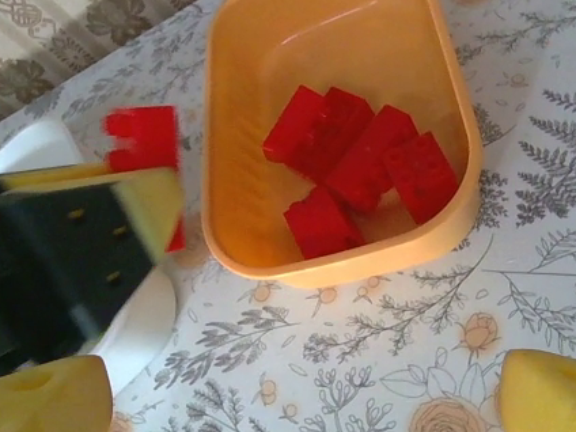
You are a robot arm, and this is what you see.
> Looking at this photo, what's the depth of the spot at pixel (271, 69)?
42.9 centimeters
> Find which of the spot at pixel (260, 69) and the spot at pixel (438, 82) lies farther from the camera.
the spot at pixel (260, 69)
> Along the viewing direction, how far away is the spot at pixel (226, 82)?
38.3 centimeters
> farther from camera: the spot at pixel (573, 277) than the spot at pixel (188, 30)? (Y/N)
N
